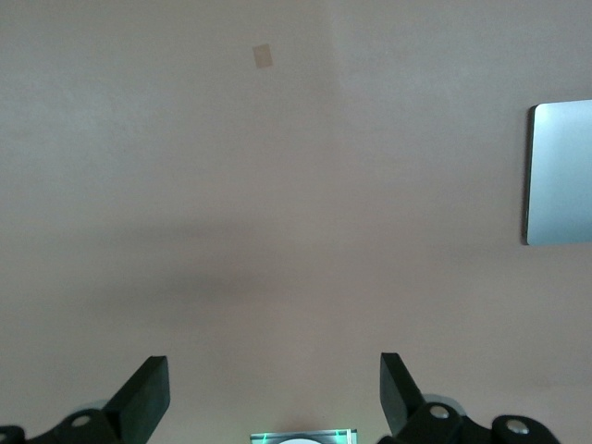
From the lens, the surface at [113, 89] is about 21 inches away.
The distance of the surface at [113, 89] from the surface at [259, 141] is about 9 inches.
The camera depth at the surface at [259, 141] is 21 inches.
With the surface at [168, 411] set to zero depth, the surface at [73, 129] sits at -4 inches.
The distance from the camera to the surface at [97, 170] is 22 inches.
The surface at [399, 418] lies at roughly 5 inches from the camera.
